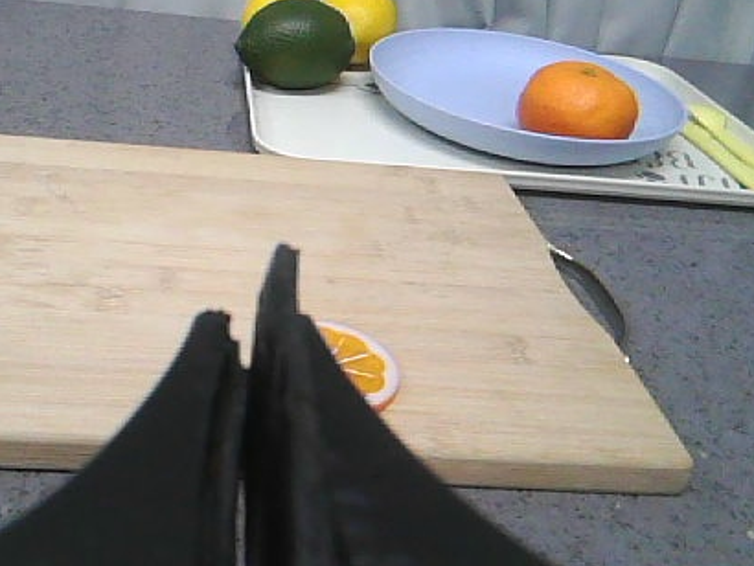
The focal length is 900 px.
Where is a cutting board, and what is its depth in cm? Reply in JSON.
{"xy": [30, 291], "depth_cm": 38.8}
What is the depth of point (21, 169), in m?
0.485
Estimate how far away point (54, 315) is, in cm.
37.4
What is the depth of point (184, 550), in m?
0.065
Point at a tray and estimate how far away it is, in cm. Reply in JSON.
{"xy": [341, 122], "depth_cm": 63.8}
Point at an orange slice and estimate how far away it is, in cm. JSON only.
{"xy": [361, 355], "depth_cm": 36.7}
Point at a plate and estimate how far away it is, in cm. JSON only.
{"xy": [455, 83], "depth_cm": 73.2}
